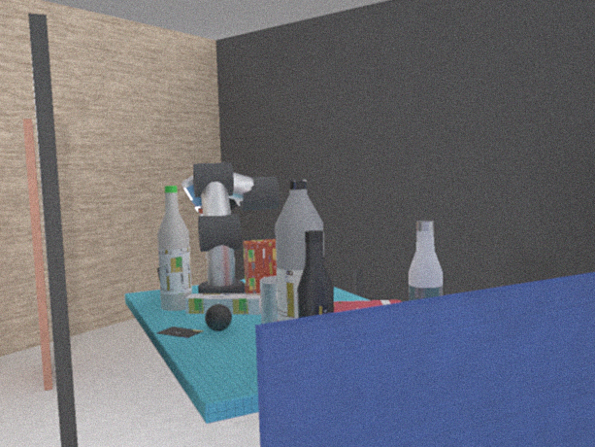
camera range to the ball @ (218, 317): 1.126 metres
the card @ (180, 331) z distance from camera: 1.155 metres
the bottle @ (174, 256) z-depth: 1.322 metres
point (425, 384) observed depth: 0.616 metres
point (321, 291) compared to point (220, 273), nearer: point (321, 291)
